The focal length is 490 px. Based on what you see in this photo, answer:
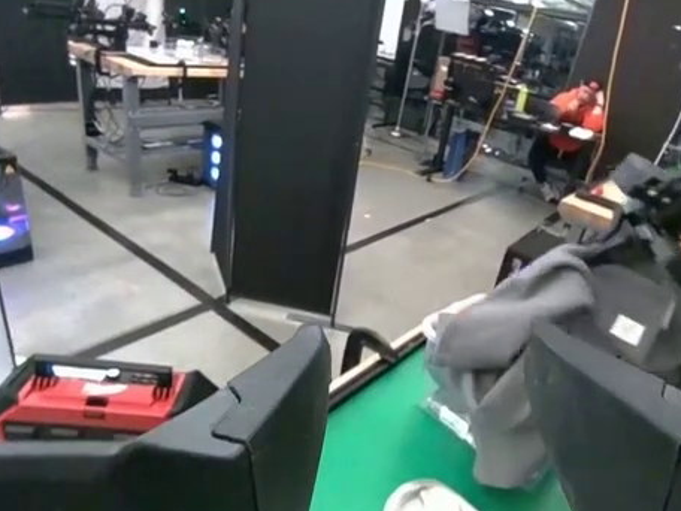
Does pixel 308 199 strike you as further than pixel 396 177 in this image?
No

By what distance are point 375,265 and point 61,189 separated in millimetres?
2141

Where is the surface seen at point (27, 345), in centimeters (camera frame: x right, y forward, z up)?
(-120.9, 196.3, -35.3)

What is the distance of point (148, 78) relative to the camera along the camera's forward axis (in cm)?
317.5

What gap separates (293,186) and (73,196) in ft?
6.30

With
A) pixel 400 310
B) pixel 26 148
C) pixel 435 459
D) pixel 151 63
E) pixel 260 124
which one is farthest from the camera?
pixel 26 148

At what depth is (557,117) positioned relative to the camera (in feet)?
12.80

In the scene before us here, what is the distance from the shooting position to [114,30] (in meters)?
3.26

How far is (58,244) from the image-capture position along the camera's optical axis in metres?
2.68

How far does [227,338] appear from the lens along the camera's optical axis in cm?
215.6

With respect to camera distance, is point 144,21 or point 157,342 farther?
point 144,21

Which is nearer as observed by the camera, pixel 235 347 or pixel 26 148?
pixel 235 347

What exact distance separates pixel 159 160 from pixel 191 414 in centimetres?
378.6

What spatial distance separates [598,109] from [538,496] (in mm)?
4049

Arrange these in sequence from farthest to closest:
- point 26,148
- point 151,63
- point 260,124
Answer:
1. point 26,148
2. point 151,63
3. point 260,124

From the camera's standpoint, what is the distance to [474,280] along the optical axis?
2973mm

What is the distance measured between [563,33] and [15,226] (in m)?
4.26

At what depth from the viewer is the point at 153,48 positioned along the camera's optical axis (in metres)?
3.35

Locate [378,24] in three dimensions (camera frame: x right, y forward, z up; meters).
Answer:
(0.140, 1.734, 0.826)

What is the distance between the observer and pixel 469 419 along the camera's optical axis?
0.64 meters

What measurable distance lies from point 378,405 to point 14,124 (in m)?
4.83

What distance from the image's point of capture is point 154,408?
1278mm

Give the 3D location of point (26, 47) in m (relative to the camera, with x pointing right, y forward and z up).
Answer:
(-2.857, 4.668, 1.901)
